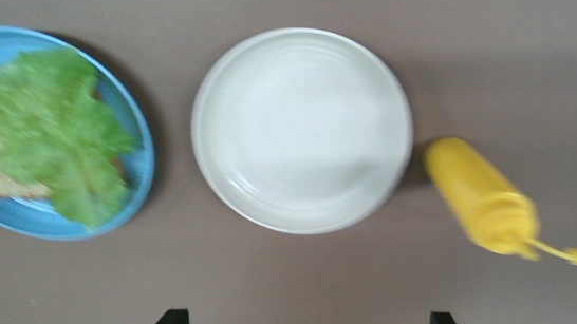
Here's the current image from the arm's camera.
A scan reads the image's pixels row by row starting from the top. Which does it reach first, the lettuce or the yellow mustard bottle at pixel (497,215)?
the lettuce
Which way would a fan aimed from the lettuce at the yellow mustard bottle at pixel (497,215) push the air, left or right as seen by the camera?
right
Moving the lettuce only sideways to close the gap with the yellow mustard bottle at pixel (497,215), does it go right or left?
right
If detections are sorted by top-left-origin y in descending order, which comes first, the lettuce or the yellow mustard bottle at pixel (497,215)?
the yellow mustard bottle
